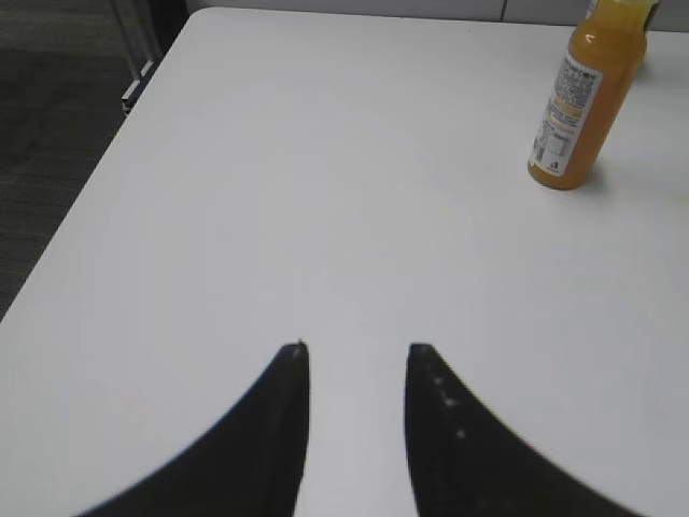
lateral correction for the bottle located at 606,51 = Right
up-down alignment to the bottle, tool frame = Up by 6.8cm
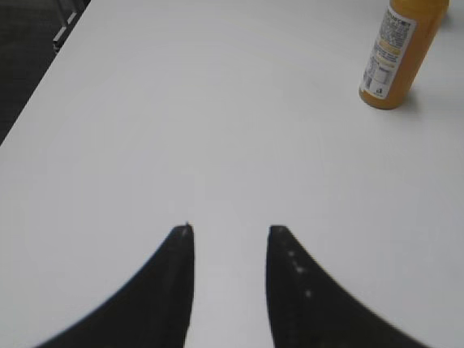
lateral correction for the bottle = Right
up-down alignment to the bottle, tool frame = Up by 6.3cm
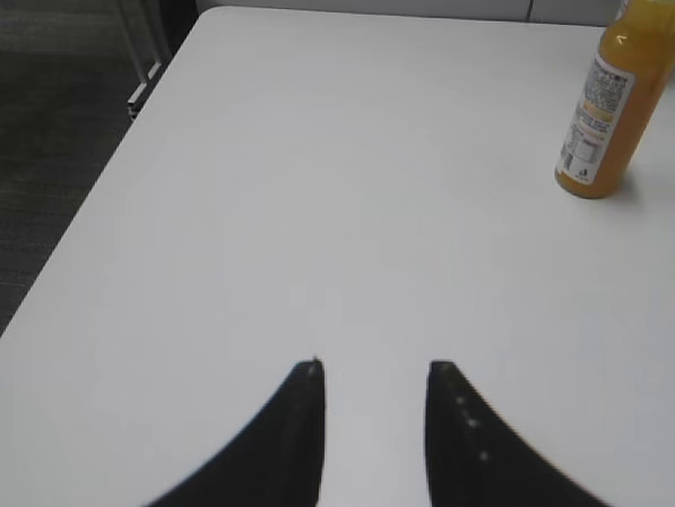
lateral correction for the bottle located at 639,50 = Right
up-down alignment to the bottle, tool frame = Up by 7.0cm
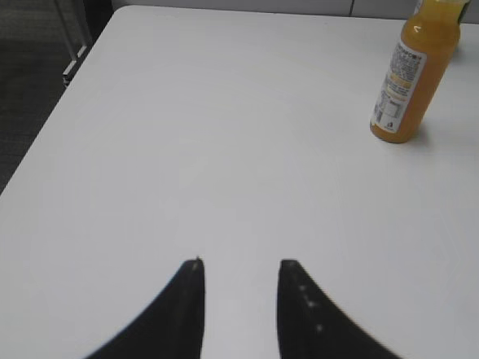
lateral correction for the bottle located at 429,38 = Right
up-down alignment to the bottle located at 429,38, tool frame = Up by 6.8cm
